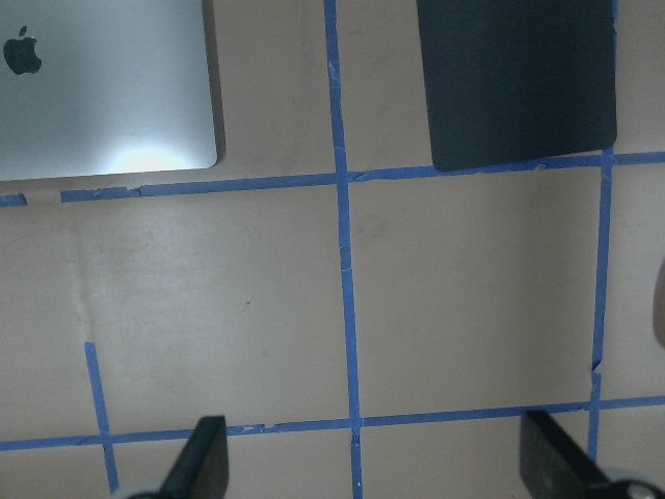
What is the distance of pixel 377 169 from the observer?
16.90 inches

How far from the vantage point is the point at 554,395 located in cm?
47.7

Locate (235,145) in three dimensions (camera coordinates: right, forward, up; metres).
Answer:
(-0.087, 0.422, 0.091)

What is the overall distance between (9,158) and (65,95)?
75 mm

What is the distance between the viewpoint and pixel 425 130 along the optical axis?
423mm

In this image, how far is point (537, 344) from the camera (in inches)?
18.36

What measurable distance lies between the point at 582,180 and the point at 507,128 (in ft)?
0.28

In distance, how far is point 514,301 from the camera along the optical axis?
0.46 m

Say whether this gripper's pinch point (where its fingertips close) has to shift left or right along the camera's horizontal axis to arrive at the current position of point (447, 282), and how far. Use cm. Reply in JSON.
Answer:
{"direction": "right", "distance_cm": 9.3}

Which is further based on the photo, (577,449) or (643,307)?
(643,307)

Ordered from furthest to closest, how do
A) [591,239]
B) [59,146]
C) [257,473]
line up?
[257,473] > [591,239] > [59,146]

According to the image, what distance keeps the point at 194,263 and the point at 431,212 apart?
0.22m

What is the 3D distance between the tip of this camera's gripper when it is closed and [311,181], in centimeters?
29.7

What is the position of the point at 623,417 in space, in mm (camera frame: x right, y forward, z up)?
(291, 484, -169)

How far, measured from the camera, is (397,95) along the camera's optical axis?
0.42 m

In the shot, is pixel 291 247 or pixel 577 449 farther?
pixel 291 247

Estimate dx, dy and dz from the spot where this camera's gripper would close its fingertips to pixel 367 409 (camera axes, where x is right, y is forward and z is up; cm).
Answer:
(2.0, 31.5, -9.9)

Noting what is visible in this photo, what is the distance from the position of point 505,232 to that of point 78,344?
0.41 meters

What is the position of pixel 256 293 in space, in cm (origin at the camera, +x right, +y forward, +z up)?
(-7.3, 45.0, -4.1)

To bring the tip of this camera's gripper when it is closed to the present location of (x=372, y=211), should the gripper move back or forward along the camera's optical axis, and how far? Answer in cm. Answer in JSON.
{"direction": "forward", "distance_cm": 27.7}

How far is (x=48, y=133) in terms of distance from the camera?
1.342 feet

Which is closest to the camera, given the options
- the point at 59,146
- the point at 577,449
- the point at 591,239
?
the point at 577,449

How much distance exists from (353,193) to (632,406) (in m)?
0.35

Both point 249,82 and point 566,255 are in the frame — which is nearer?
point 249,82

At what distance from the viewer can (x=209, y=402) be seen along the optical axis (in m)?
0.47

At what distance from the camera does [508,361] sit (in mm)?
469
